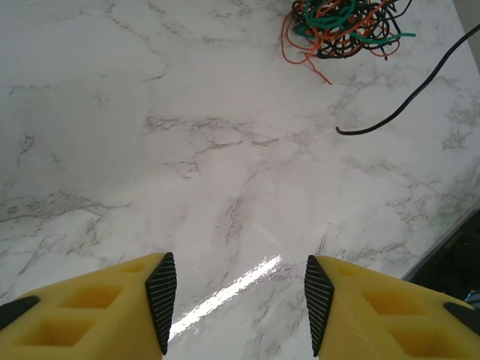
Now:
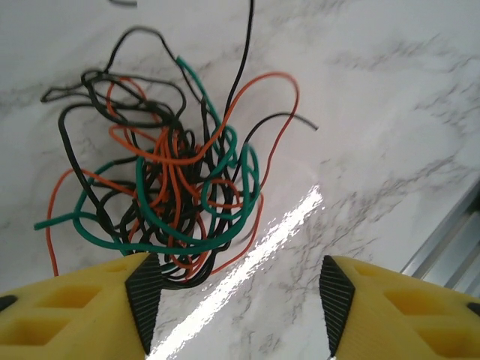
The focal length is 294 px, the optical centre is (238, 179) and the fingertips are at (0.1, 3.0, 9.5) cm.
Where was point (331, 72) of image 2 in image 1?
[344, 167]
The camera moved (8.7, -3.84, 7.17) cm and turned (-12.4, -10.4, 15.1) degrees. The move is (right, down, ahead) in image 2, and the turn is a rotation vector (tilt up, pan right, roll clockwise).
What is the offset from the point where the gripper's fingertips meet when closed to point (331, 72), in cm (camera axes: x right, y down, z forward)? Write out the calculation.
Match in image 1: (344, 167)
Lens distortion: small
With the camera's turn undone = (344, 167) rotated by (12.4, 10.4, -15.1) degrees = (399, 59)
Shift in x = 399 - 331 = 68 px
Pixels from centre = 399 - 238 = 161 px
Depth = (focal length * move right - pixels from centre * move ahead) / shift = (294 * 8.7 - 161 * 7.17) / 68 = (2557.8 - 1154.37) / 68 = 1403.43 / 68 = 20.6 cm
Right of the camera = (x - centre x) * depth / focal length = (331 - 238) * 20.6 / 294 = 6.5 cm
Down from the camera = (y - centre y) * depth / focal length = (72 - 179) * 20.6 / 294 = -7.5 cm
Offset = (right, down, depth) - fingertips = (6.5, -7.5, 20.6) - (0.1, 3.0, 9.5) = (6.4, -10.5, 11.1) cm
Is that point where the fingertips would close? no
